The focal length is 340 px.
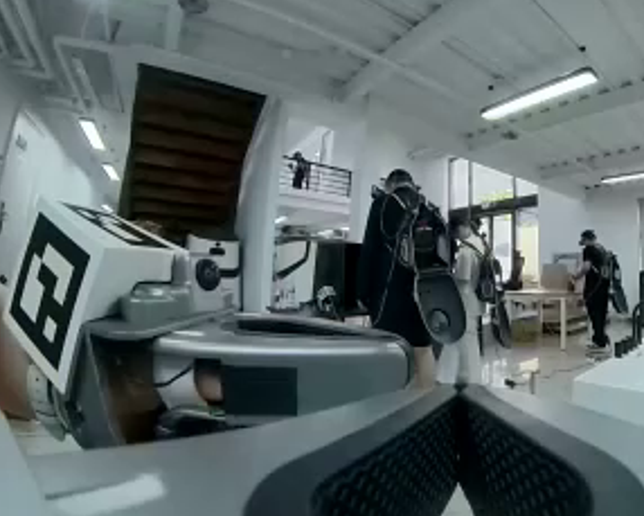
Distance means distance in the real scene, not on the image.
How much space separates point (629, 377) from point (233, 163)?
443.4 cm

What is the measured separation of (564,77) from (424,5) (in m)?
1.225

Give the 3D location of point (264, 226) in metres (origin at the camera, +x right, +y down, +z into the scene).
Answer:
(-0.558, -0.299, 3.486)

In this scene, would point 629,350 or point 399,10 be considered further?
point 399,10

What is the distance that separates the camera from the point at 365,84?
9.649 feet

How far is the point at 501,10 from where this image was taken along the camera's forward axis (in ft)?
5.975

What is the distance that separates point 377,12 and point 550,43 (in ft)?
4.650

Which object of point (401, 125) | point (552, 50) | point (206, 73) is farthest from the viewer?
point (401, 125)

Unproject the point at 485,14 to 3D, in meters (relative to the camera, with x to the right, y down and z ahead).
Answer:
(1.031, -1.790, 1.919)

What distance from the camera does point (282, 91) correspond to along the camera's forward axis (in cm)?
320.4

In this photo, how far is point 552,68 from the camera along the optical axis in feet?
7.403

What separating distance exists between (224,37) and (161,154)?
1678 mm

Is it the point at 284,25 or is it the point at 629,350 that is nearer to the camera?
the point at 629,350

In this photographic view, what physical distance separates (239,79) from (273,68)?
32.6 centimetres

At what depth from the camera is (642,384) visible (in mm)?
878

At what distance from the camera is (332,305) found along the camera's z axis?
234.6 cm

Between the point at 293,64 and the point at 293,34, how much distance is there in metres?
0.445

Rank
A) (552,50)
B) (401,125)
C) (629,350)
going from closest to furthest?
(629,350) → (552,50) → (401,125)

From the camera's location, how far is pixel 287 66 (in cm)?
308.0

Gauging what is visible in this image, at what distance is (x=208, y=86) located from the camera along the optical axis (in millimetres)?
3439

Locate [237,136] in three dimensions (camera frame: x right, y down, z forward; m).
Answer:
(-0.984, -1.311, 3.873)

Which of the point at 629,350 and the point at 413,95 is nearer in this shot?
the point at 629,350

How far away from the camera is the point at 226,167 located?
14.346 ft
